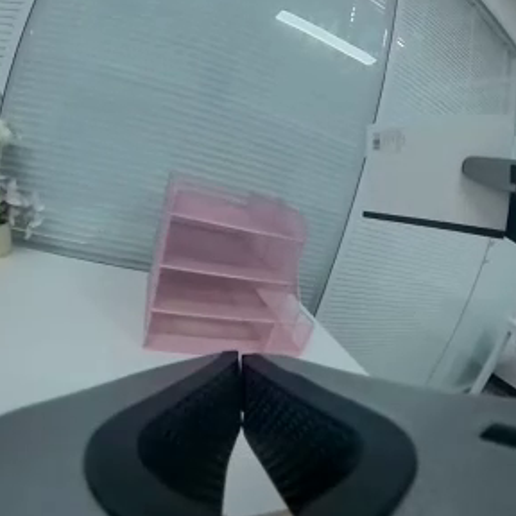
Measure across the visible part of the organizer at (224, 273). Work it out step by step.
Actual size ~ 25.3 cm
Edges: (155, 263), (297, 279)
Size in pixels = sqrt((297 - 155)**2 + (279 - 263)**2) = 143 px
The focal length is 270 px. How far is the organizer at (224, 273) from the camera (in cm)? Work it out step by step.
Distance from the camera = focal length * actual size / size in pixels = 270 * 25.3 / 143 = 47.8 cm
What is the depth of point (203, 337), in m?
0.520
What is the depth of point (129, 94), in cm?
64.6
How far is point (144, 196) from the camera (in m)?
0.714
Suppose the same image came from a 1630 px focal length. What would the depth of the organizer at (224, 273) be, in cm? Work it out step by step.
Distance from the camera = focal length * actual size / size in pixels = 1630 * 25.3 / 143 = 288.4 cm
